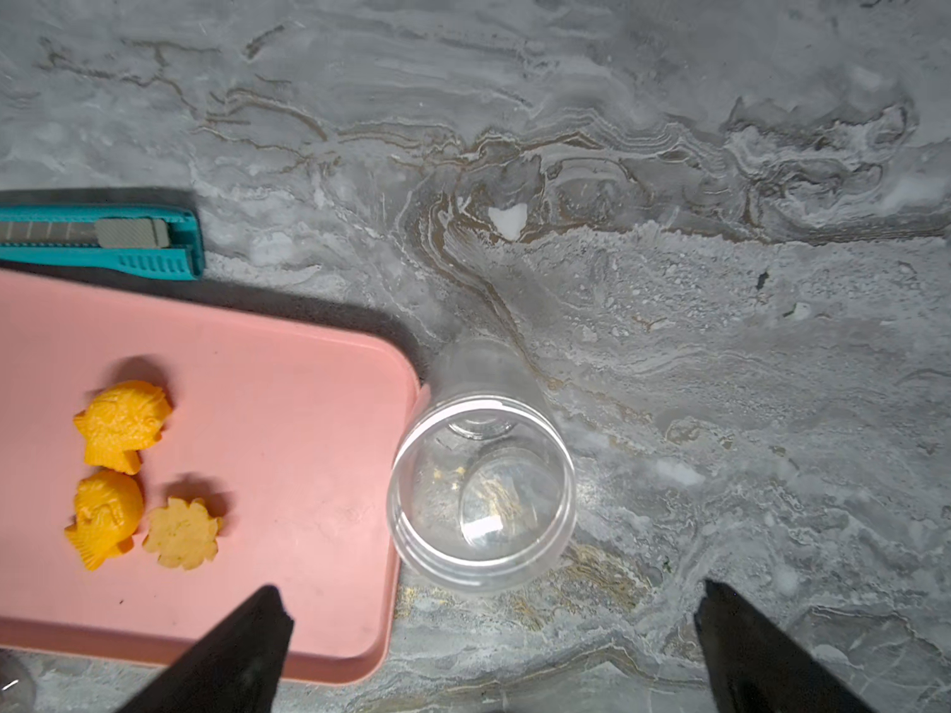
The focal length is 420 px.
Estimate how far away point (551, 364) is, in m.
0.251
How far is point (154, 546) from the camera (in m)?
0.249
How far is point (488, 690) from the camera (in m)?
0.299
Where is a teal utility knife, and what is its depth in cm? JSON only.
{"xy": [143, 240], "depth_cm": 21.3}
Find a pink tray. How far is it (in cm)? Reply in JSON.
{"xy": [295, 398], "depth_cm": 24.6}
